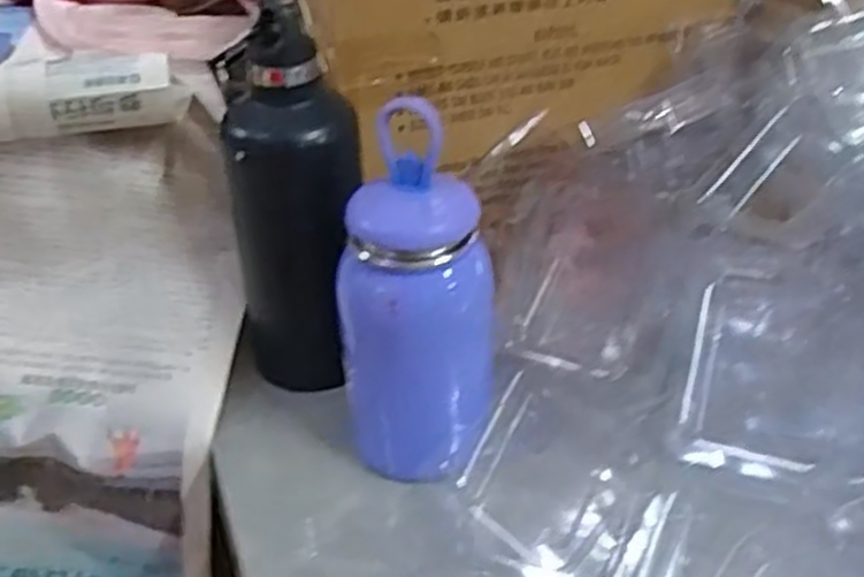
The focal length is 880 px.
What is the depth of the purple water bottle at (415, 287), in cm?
42.9
